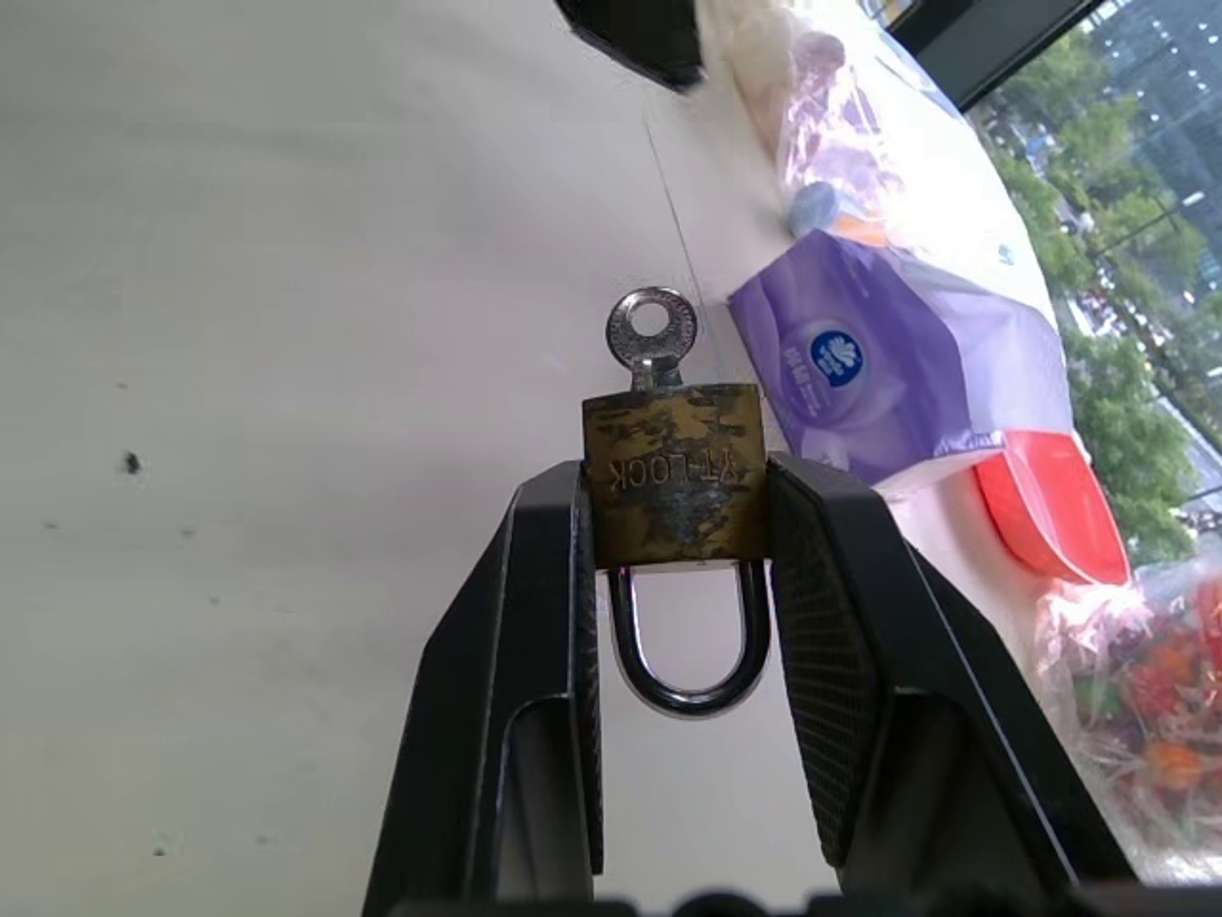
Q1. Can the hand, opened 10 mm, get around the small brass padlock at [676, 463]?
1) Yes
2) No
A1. 2

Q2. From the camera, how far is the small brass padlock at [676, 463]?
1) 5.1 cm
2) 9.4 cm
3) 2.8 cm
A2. 2

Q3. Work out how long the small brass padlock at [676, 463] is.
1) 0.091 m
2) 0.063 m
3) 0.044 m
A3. 2

